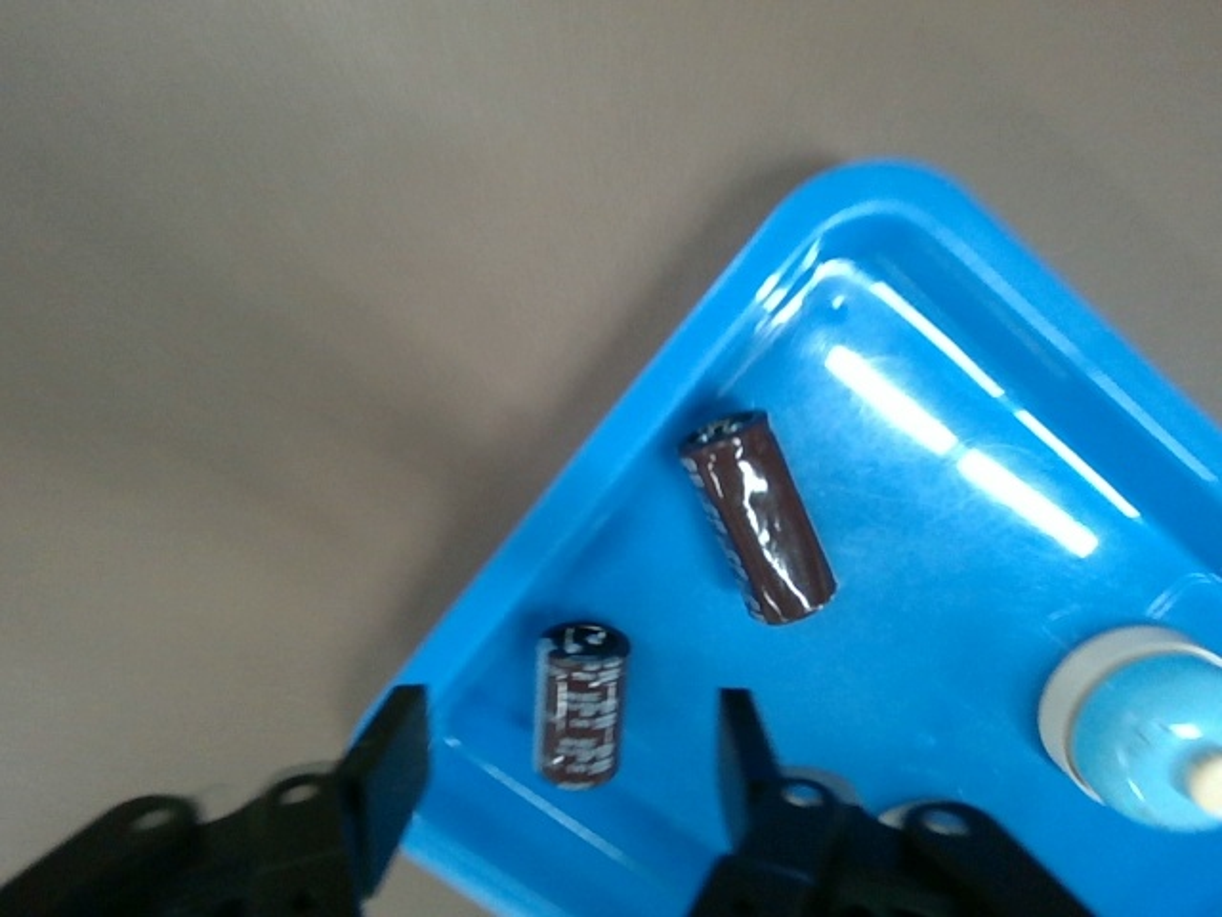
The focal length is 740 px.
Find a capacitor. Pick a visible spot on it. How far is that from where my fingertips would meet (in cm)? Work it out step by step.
Where the fingertips would meet: at (570, 746), depth ≈ 16.4 cm
Capacitor: at (585, 702), depth ≈ 23.0 cm
Forward = object depth − fingertip depth = 23.0 − 16.4 = 6.6 cm
Right of the fingertips ≈ 0.0 cm
Down from the fingertips ≈ 1.1 cm
Distance = √(forward² + right² + down²) = √(6.6² + 0.0² + 1.1²) = 6.7 cm
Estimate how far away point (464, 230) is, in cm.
22.6
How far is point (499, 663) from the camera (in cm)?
25.6
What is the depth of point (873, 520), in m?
0.244
